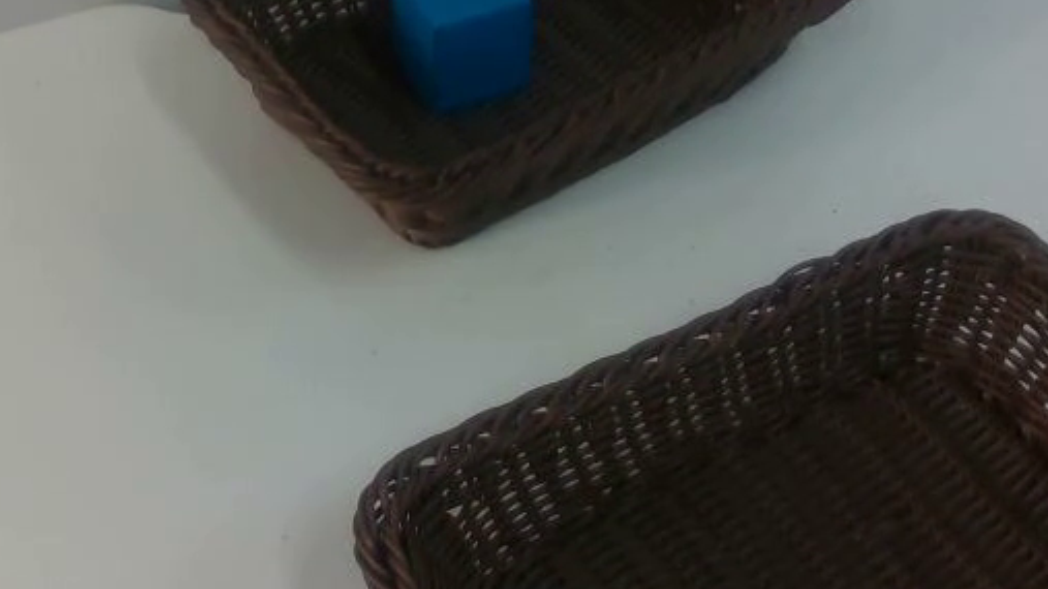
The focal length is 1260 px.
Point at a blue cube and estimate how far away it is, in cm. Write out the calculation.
Location: (459, 3)
Edges: (398, 43), (530, 8)
Apparent span = sqrt((530 - 398)^2 + (43 - 8)^2) = 137 px
True span ≈ 6.5 cm
Depth = focal length * true span / apparent span = 1260 * 6.5 / 137 = 59.8 cm
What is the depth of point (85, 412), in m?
0.511
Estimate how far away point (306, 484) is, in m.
0.493
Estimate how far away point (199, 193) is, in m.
0.586
